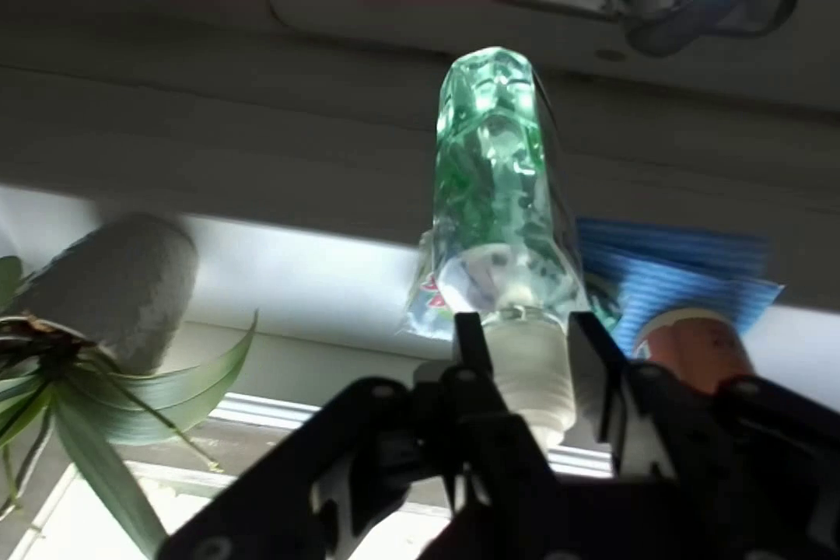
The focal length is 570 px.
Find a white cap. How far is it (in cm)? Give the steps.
Pixel: (528, 344)
Endpoints: (521, 319), (549, 447)
Apparent size = √((549 - 521)² + (447 - 319)²) = 131 px
Physical size ≈ 3.8 cm
Depth = focal length · physical size / apparent size = 570 · 3.8 / 131 = 16.5 cm
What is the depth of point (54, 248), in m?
0.39
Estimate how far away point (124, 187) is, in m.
0.37
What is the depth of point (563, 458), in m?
0.39
